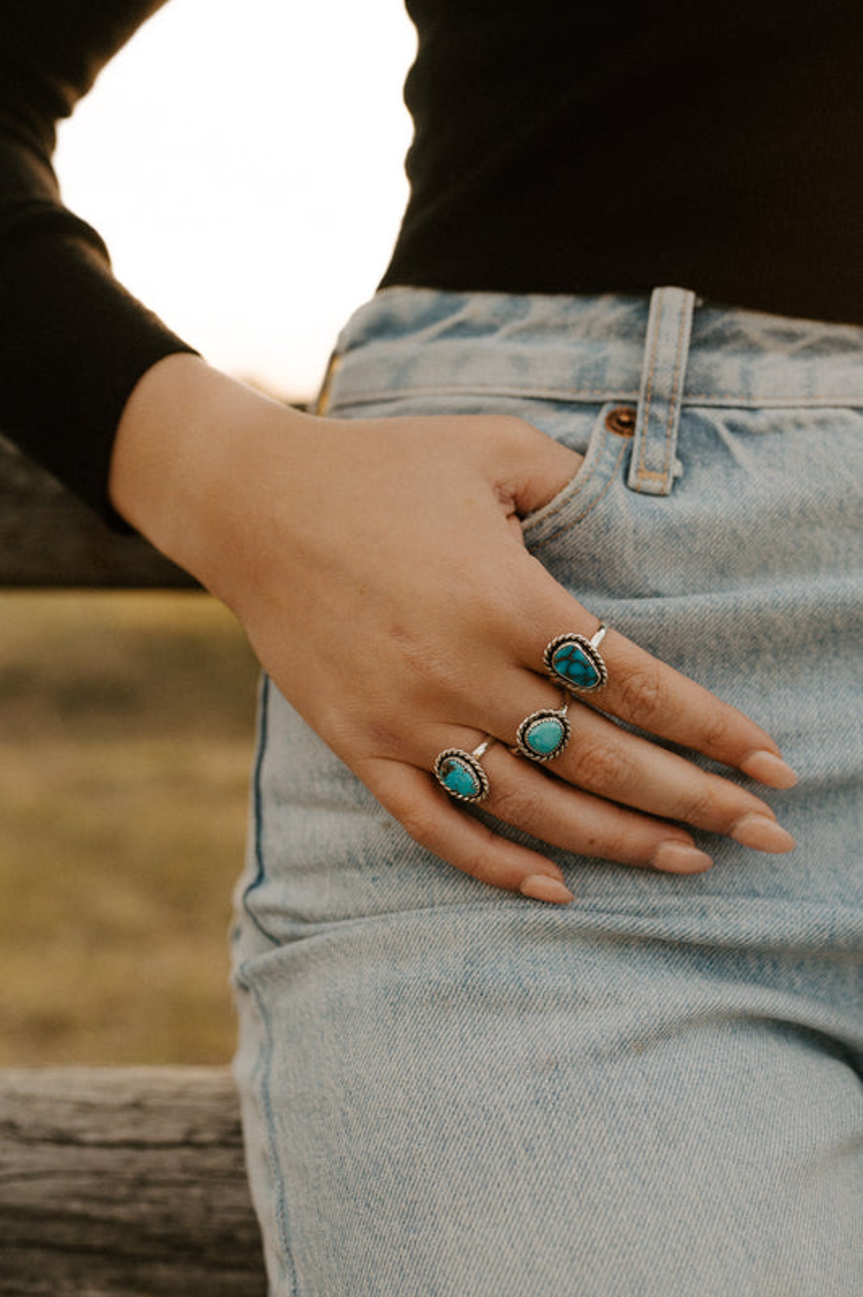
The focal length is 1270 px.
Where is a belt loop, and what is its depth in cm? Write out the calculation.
Pixel: (661, 392)
Opposite edges: (648, 494), (674, 289)
Size in the image = sqrt((674 - 648)**2 + (494 - 289)**2) = 207 px
Real size ~ 5.2 cm
Depth = focal length * real size / size in the image = 1270 * 5.2 / 207 = 31.9 cm
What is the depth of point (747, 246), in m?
0.319
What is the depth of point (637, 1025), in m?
0.294
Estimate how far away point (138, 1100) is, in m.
0.415
